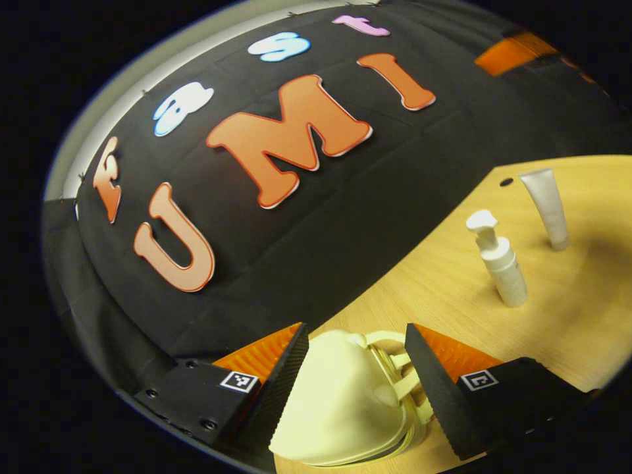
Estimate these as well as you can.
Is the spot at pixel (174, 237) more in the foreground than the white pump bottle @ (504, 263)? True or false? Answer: false
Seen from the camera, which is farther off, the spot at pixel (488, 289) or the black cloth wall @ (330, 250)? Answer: black cloth wall @ (330, 250)
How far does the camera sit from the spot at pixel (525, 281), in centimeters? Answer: 20.1
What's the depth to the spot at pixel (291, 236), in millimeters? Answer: 588
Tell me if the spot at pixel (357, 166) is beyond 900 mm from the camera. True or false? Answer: false
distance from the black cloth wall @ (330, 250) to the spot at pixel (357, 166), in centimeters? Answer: 28.9
